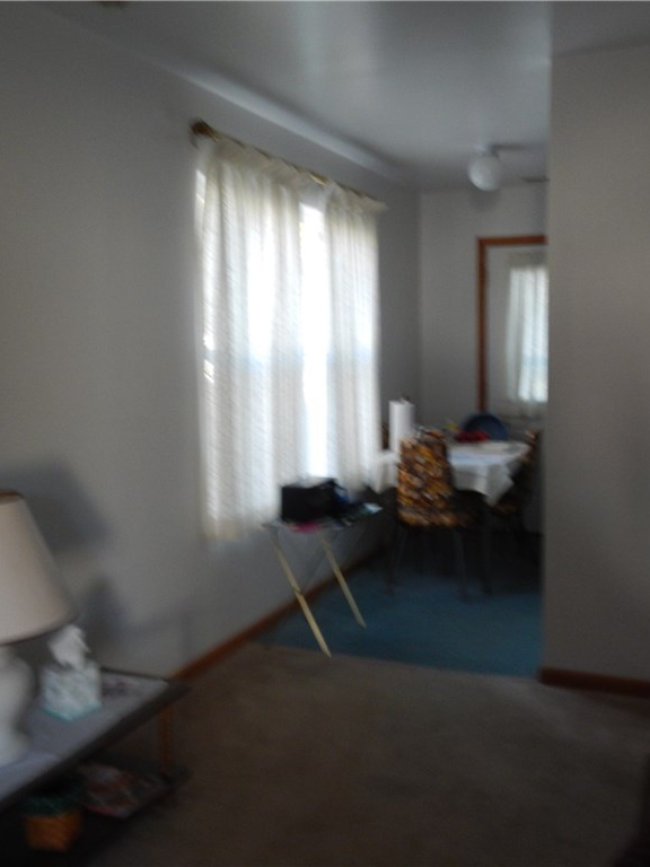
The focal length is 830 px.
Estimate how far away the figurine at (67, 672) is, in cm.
224.5
